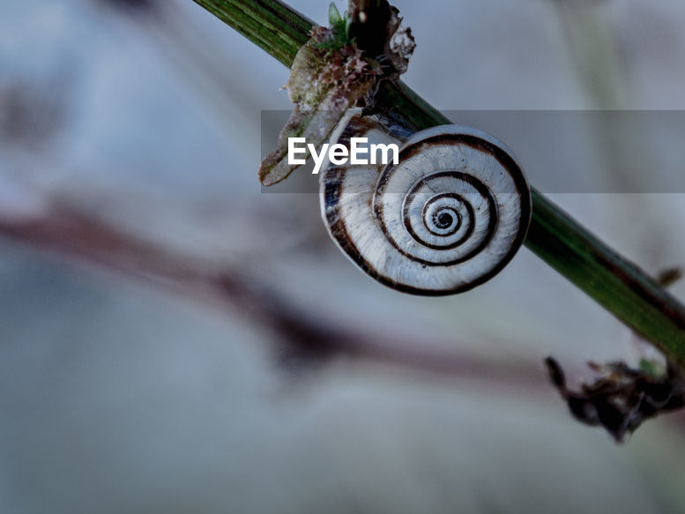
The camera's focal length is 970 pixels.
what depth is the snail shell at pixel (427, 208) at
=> About 77 mm.
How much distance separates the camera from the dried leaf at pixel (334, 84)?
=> About 70 mm.
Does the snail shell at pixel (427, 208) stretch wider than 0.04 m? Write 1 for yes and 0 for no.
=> 0
